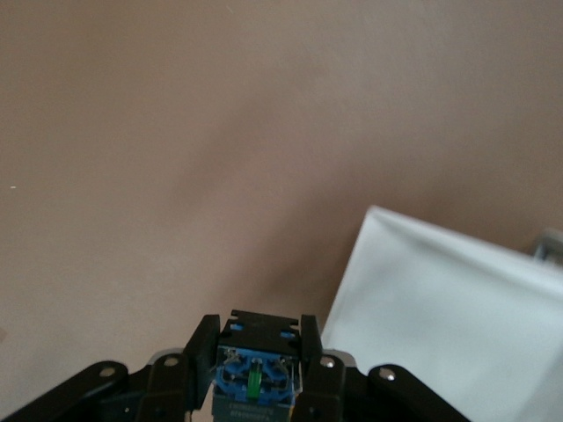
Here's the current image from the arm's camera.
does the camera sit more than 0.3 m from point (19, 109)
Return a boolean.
true
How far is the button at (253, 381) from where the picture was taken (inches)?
5.3 in, roughly.
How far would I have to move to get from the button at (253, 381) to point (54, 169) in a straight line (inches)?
Roughly 14.5 in.
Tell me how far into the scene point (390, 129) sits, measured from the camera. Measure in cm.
29.7 cm from the camera.
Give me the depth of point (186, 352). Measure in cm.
Roughly 12.4 cm from the viewpoint.
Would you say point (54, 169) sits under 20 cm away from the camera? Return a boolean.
false
